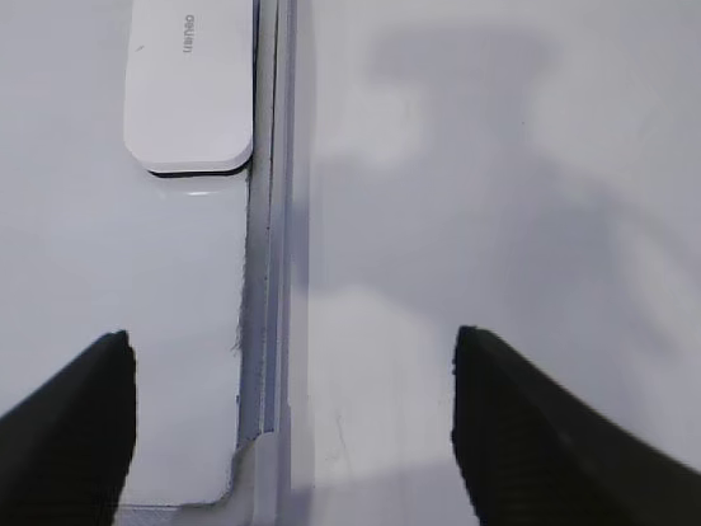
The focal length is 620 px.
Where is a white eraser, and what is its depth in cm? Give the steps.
Pixel: (188, 75)
Edge pixels: (127, 65), (253, 66)
Span in pixels = sqrt((253 - 127)^2 + (66 - 65)^2) = 126 px
Real span ≈ 6.4 cm
Distance = focal length * real span / span in pixels = 620 * 6.4 / 126 = 31.5 cm
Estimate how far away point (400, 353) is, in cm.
28.9
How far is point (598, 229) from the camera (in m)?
0.309
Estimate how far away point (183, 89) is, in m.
0.310
